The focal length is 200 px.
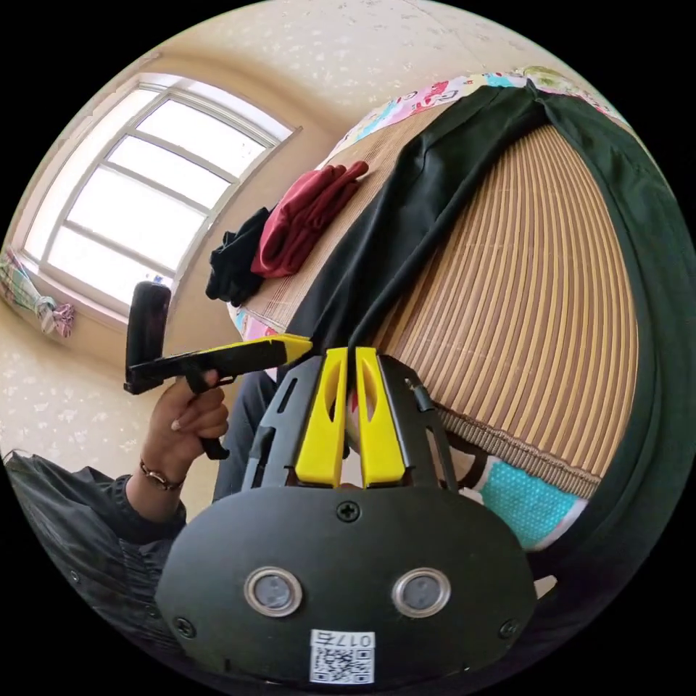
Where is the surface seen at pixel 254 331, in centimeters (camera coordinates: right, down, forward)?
(-18.2, -4.6, 36.6)

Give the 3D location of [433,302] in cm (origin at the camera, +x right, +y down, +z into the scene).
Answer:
(6.1, -3.8, 13.7)

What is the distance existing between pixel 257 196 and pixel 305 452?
1.463 m

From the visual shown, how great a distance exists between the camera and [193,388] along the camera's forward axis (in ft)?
0.518

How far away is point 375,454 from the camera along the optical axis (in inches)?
2.56

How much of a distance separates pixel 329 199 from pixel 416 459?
0.423 meters

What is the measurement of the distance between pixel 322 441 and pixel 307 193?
0.418m

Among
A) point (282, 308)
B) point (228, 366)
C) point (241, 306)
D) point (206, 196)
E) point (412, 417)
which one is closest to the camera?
point (412, 417)

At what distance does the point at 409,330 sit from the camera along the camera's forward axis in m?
0.145

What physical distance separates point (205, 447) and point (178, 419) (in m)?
0.050

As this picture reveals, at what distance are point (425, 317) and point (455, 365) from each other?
42 mm

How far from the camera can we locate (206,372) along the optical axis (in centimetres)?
16.2

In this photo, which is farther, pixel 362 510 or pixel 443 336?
pixel 443 336

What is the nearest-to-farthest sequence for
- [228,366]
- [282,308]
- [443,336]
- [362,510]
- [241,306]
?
[362,510]
[443,336]
[228,366]
[282,308]
[241,306]

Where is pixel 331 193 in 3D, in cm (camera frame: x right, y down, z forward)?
(-3.4, -30.6, 31.2)

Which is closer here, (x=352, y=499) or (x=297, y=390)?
(x=352, y=499)

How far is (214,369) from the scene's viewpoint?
16.6 centimetres

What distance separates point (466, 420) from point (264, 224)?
558 millimetres

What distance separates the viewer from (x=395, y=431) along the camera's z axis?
0.237 ft

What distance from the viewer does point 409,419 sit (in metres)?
0.076

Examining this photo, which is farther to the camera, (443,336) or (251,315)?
(251,315)

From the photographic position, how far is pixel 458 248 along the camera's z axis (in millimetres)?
134

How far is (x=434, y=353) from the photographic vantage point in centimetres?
12.4
